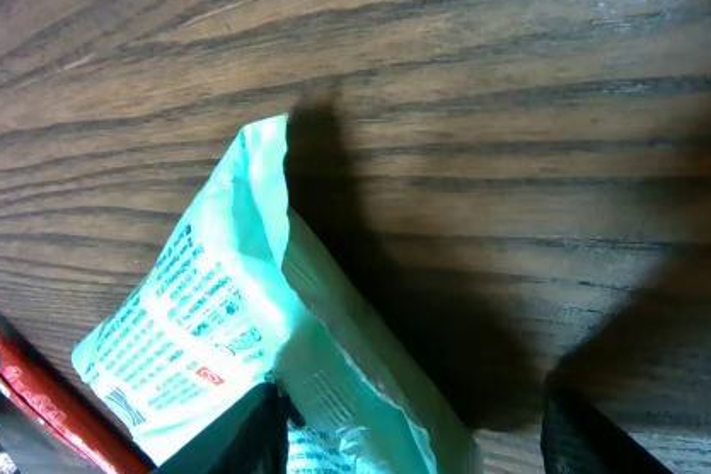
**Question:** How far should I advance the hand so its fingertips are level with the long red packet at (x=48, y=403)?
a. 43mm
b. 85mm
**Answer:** b

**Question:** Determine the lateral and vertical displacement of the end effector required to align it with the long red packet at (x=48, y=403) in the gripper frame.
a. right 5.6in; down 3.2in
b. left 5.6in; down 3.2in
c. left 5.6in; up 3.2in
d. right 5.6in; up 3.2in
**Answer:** b

